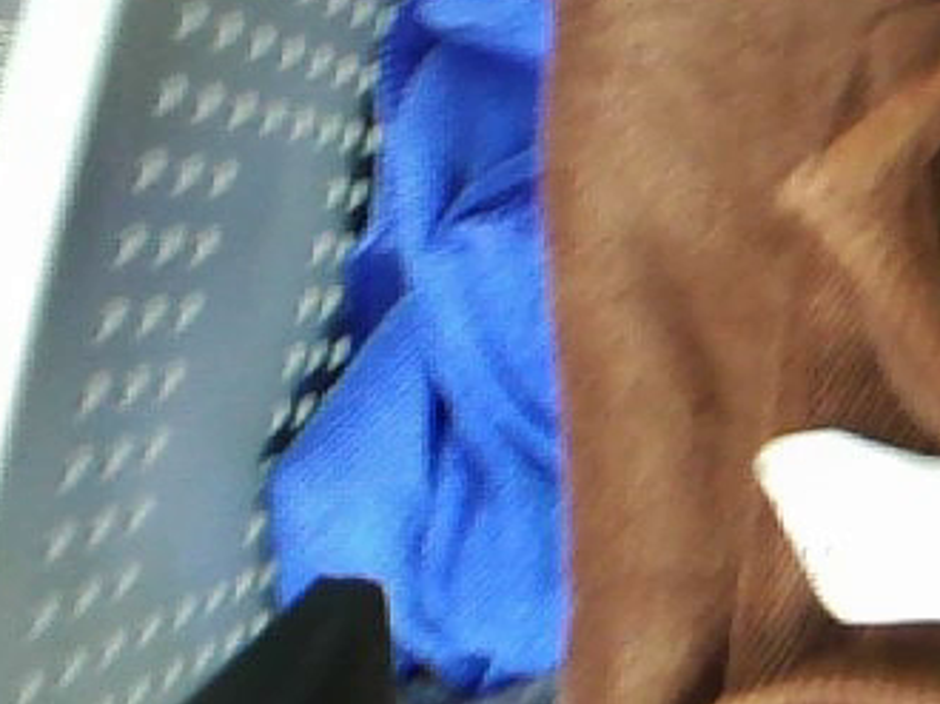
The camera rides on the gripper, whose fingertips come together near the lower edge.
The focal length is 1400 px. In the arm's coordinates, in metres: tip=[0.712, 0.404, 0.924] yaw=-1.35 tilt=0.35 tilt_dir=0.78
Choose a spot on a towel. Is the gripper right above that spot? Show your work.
Towel: at (901, 169)
Spot straight below the gripper: (757, 502)
Gap right in the picture ≈ 0.018 m
Gap up in the picture ≈ 0.045 m
Picture right, in the arm's axes = (cos(yaw), sin(yaw)) = (cos(-1.35), sin(-1.35)) = (0.219, -0.976)
Picture up, in the arm's axes = (-sin(yaw), cos(yaw)) = (0.976, 0.219)
Move = gap right × picture right + gap up × picture up = 0.018 × (0.219, -0.976) + 0.045 × (0.976, 0.219) = (0.048, -0.008) m
Goal = tip + move = (0.712, 0.404) + (0.048, -0.008) = (0.760, 0.396) m
Length of the move = √(0.048² + (-0.008)²) = 0.049 m
Lined up (within 0.02 m)? 0.049 ≥ 0.02, so no
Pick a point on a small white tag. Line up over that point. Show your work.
Small white tag: at (875, 523)
Spot straight below the gripper: (757, 502)
Gap right in the picture ≈ 0.016 m
Gap up in the picture ≈ -0.001 m
Picture right, in the arm's axes = (cos(yaw), sin(yaw)) = (cos(-1.35), sin(-1.35)) = (0.219, -0.976)
Picture up, in the arm's axes = (-sin(yaw), cos(yaw)) = (0.976, 0.219)
Move = gap right × picture right + gap up × picture up = 0.016 × (0.219, -0.976) + (-0.001) × (0.976, 0.219) = (0.003, -0.016) m
Goal = tip + move = (0.712, 0.404) + (0.003, -0.016) = (0.715, 0.388) m
Length of the move = √(0.003² + (-0.016)²) = 0.016 m
Lined up to begin with (within 0.02 m)? 0.016 < 0.02, so yes
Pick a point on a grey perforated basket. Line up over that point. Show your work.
Grey perforated basket: at (243, 169)
Spot straight below the gripper: (757, 502)
Gap right in the picture ≈ -0.080 m
Gap up in the picture ≈ 0.046 m
Picture right, in the arm's axes = (cos(yaw), sin(yaw)) = (cos(-1.35), sin(-1.35)) = (0.219, -0.976)
Picture up, in the arm's axes = (-sin(yaw), cos(yaw)) = (0.976, 0.219)
Move = gap right × picture right + gap up × picture up = -0.080 × (0.219, -0.976) + 0.046 × (0.976, 0.219) = (0.027, 0.088) m
Goal = tip + move = (0.712, 0.404) + (0.027, 0.088) = (0.739, 0.492) m
Length of the move = √(0.027² + 0.088²) = 0.092 m
Lined up to begin with (within 0.02 m)? 0.092 ≥ 0.02, so no
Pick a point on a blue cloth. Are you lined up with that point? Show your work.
Blue cloth: at (442, 394)
Spot straight below the gripper: (757, 502)
Gap right in the picture ≈ -0.062 m
Gap up in the picture ≈ 0.007 m
Picture right, in the arm's axes = (cos(yaw), sin(yaw)) = (cos(-1.35), sin(-1.35)) = (0.219, -0.976)
Picture up, in the arm's axes = (-sin(yaw), cos(yaw)) = (0.976, 0.219)
Move = gap right × picture right + gap up × picture up = -0.062 × (0.219, -0.976) + 0.007 × (0.976, 0.219) = (-0.007, 0.062) m
Goal = tip + move = (0.712, 0.404) + (-0.007, 0.062) = (0.705, 0.466) m
Length of the move = √((-0.007)² + 0.062²) = 0.062 m
Lined up (within 0.02 m)? 0.062 ≥ 0.02, so no
